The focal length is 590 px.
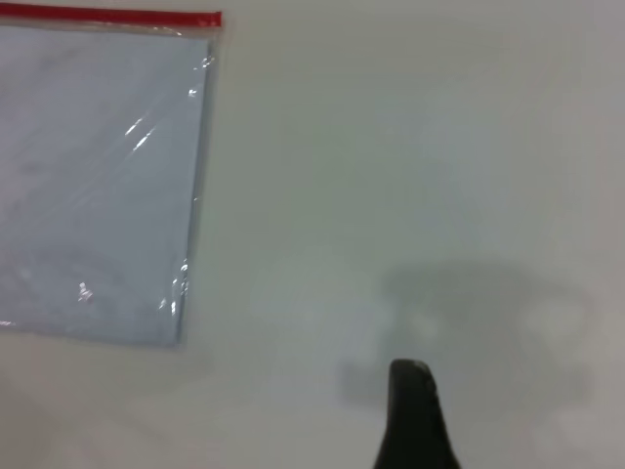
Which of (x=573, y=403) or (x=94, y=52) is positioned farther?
(x=94, y=52)

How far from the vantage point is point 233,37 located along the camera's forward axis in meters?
0.433

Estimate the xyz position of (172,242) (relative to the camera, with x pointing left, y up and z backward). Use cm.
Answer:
(9.4, -0.2, -41.7)

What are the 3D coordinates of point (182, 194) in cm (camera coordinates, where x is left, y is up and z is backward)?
(8.8, 3.2, -42.1)

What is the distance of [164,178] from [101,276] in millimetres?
81

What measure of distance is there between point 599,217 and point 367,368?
7.32 inches

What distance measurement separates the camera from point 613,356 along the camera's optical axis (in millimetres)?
391

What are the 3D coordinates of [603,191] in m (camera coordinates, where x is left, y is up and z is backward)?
(-0.200, 0.032, -0.405)

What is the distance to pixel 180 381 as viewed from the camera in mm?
405

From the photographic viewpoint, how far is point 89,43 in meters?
0.439

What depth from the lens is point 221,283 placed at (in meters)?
0.412

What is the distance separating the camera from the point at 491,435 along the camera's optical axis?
389 millimetres

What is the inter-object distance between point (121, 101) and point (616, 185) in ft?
1.148

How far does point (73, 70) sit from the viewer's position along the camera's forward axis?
1.434ft

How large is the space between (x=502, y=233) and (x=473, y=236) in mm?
20

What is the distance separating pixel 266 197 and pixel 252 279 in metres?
0.058

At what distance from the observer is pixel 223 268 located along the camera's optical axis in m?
0.413

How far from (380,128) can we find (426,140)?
1.30 inches

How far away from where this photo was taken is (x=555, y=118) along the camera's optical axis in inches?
16.25
